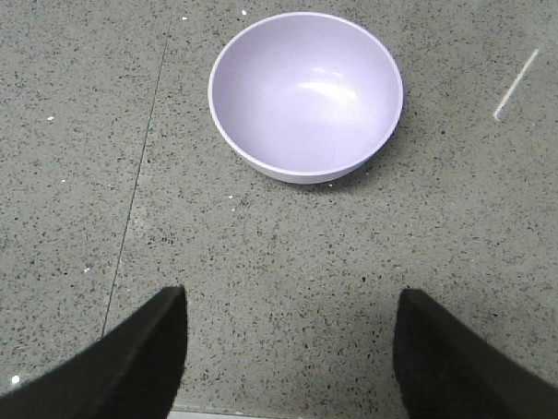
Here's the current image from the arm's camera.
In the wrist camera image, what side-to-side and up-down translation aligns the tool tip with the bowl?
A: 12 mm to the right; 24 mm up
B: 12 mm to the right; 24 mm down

A

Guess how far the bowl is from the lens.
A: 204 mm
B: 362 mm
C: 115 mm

B

